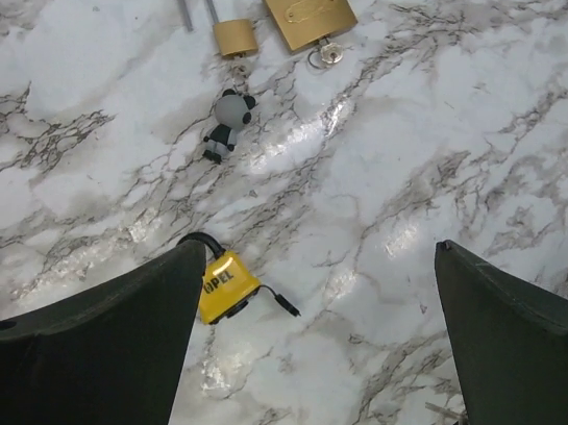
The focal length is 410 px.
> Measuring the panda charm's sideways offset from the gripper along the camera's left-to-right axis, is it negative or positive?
negative
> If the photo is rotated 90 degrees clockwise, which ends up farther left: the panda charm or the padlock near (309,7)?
the panda charm
